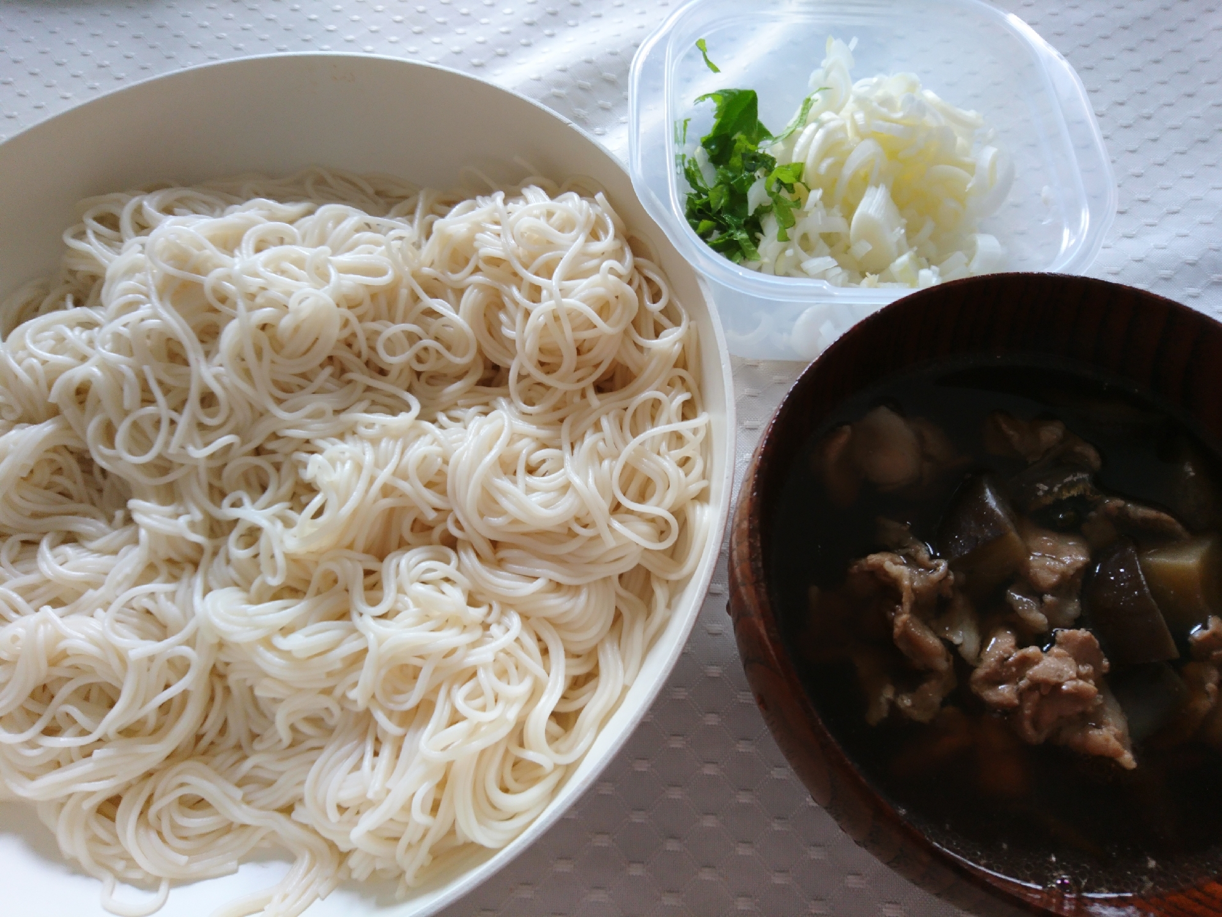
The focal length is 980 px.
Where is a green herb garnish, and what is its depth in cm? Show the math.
Position in the image: (739, 172)
Edge pixels: (703, 40), (737, 263)
Size in the image = sqrt((737 - 703)^2 + (263 - 40)^2) = 226 px
Actual size: about 6.0 cm
Depth = focal length * actual size / size in the image = 980 * 6.0 / 226 = 26.0 cm
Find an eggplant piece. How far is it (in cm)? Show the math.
Position in the image: (981, 536)
Edge pixels: (974, 475), (986, 594)
Size in the image = sqrt((986 - 974)^2 + (594 - 475)^2) = 120 px
Actual size: about 2.4 cm
Depth = focal length * actual size / size in the image = 980 * 2.4 / 120 = 19.6 cm
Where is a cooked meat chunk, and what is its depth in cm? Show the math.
Position in the image: (908, 613)
Edge pixels: (888, 520), (930, 718)
Size in the image = sqrt((930 - 888)^2 + (718 - 520)^2) = 202 px
Actual size: about 3.9 cm
Depth = focal length * actual size / size in the image = 980 * 3.9 / 202 = 18.9 cm
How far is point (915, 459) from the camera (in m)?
0.202
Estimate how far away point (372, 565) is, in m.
0.223
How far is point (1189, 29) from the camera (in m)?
0.317
